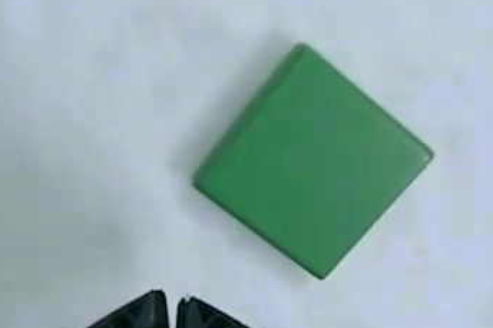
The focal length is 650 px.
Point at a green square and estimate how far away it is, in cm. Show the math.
Pixel: (314, 159)
Edges: (254, 232), (368, 97)
Size in pixels = sqrt((368 - 254)**2 + (232 - 97)**2) = 177 px
Physical size ~ 3.6 cm
Depth = focal length * physical size / size in pixels = 650 * 3.6 / 177 = 13.2 cm
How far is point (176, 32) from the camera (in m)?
0.137
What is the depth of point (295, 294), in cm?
15.3
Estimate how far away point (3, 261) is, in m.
0.152
